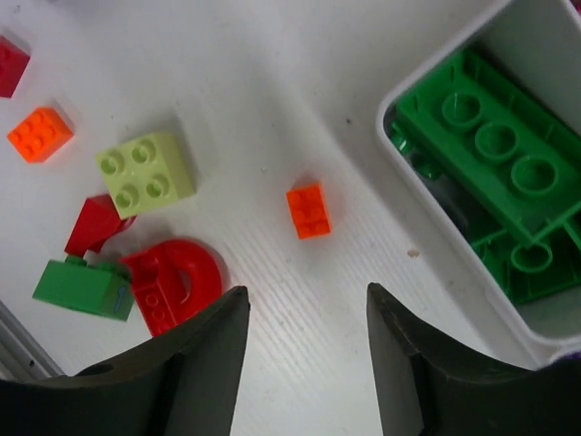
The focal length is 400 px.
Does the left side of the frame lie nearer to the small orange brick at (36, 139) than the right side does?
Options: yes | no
yes
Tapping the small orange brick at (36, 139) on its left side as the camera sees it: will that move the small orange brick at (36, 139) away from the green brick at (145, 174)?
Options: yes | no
no
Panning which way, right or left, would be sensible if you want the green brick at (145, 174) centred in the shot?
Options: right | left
left
